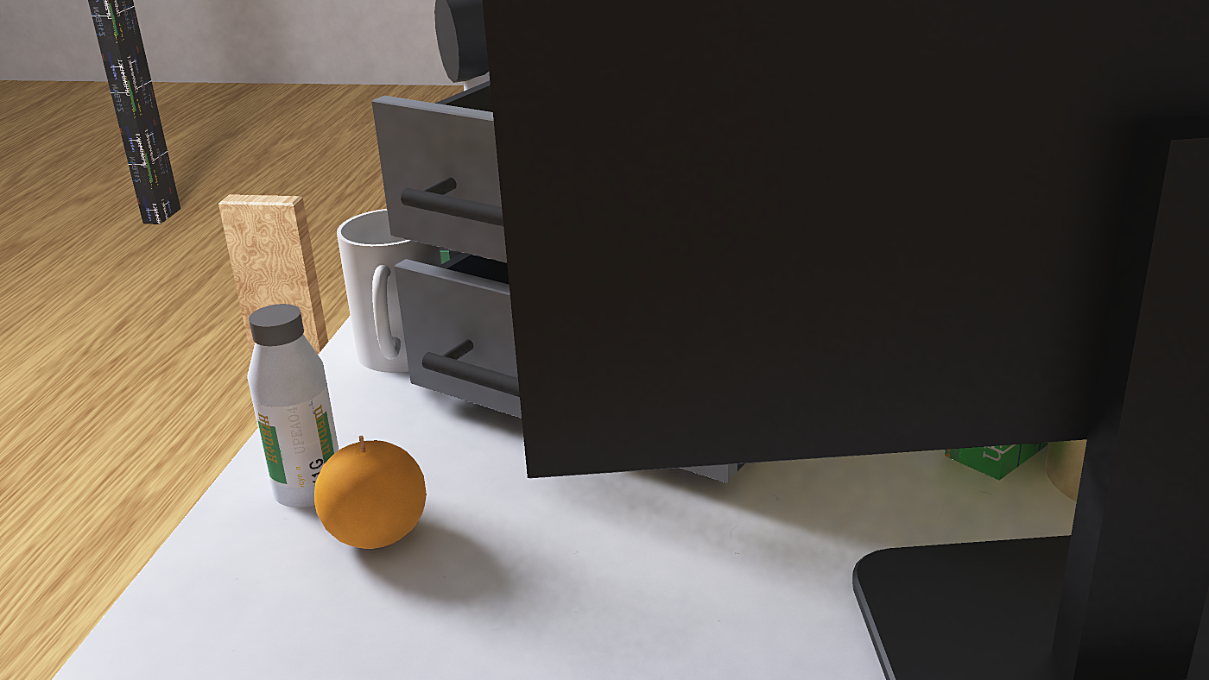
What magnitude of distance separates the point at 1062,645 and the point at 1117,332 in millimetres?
170

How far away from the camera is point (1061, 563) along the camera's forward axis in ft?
2.112

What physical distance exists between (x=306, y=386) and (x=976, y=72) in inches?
16.93

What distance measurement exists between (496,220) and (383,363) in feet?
0.822

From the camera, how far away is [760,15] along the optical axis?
1.428 ft

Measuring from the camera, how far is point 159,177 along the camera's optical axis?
3.248m

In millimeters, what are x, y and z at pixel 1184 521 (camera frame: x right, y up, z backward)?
(254, -80, -521)

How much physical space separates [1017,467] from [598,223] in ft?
1.306

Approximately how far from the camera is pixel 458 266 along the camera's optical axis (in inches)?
32.94

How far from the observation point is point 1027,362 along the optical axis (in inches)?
20.07

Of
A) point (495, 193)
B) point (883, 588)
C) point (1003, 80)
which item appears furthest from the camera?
point (495, 193)

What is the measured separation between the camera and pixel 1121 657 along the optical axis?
556mm

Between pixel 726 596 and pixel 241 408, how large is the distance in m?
1.883

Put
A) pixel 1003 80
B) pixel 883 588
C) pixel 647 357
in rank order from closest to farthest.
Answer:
pixel 1003 80
pixel 647 357
pixel 883 588

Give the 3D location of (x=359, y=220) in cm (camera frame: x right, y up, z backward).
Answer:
(-18.4, 9.0, -89.6)

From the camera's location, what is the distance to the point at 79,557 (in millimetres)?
1955

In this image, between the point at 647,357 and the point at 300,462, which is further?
the point at 300,462

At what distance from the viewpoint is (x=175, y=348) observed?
8.547 ft

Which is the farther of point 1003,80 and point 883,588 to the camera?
point 883,588

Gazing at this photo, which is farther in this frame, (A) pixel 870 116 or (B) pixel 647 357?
(B) pixel 647 357

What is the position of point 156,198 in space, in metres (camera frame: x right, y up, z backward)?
(-1.219, 0.384, -3.240)

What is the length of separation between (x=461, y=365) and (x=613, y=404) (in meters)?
0.259

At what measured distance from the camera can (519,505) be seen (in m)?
0.733
